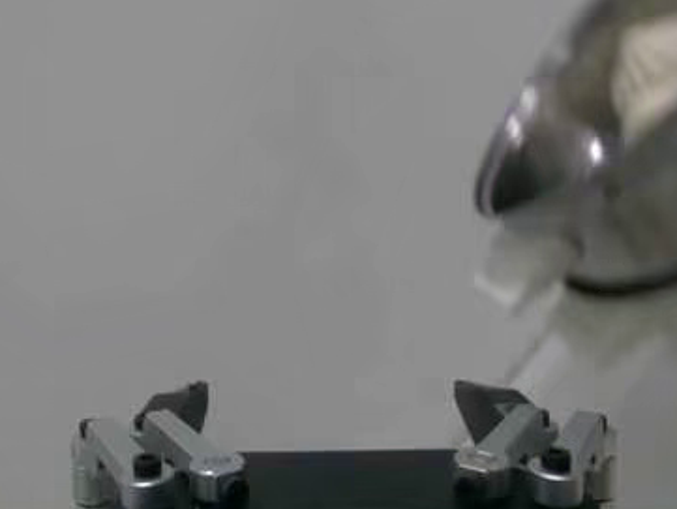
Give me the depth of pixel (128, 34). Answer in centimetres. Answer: About 63.8 centimetres
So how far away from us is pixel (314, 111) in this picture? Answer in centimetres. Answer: About 65.7 centimetres
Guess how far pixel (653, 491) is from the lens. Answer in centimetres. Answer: About 42.8 centimetres
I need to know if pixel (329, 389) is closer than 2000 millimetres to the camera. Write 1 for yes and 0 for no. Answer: 1
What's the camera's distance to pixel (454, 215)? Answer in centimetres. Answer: About 68.1 centimetres
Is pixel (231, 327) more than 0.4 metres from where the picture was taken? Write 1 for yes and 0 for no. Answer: 1
